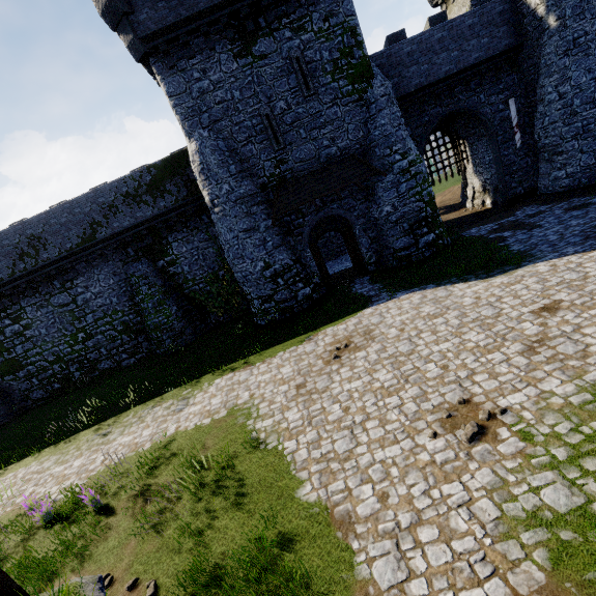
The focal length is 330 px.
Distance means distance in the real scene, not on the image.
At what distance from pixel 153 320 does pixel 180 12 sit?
15175mm

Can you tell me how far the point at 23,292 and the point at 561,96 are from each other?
33.0 m

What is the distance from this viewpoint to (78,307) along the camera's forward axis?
839 inches

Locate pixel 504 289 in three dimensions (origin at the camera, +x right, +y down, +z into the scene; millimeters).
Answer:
(6852, -252, 10885)

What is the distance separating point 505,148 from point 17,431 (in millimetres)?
34052

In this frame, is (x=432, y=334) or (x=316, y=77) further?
(x=316, y=77)

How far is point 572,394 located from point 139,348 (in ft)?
74.6

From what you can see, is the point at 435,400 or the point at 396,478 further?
the point at 435,400

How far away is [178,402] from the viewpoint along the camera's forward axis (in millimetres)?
13233

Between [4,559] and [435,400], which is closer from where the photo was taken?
[435,400]

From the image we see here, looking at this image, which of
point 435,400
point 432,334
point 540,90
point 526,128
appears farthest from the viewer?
point 526,128

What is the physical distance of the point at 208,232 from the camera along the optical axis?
20.9 meters

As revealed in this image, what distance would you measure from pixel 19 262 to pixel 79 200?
5.25 meters

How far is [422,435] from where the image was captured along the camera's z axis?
22.1 feet

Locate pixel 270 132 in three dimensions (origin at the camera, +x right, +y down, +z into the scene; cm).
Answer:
(-137, -823, 1693)

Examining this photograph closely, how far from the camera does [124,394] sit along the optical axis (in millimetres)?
16494

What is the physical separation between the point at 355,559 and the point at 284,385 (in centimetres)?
615

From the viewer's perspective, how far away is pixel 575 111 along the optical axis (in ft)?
58.4

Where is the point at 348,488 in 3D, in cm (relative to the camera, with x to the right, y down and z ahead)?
(100, 373, 630)

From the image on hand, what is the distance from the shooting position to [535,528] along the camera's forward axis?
4.49 m

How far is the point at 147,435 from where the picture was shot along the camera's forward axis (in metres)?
11.7

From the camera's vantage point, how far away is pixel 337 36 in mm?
16298

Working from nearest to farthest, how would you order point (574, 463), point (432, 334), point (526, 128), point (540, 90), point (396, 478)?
point (574, 463)
point (396, 478)
point (432, 334)
point (540, 90)
point (526, 128)
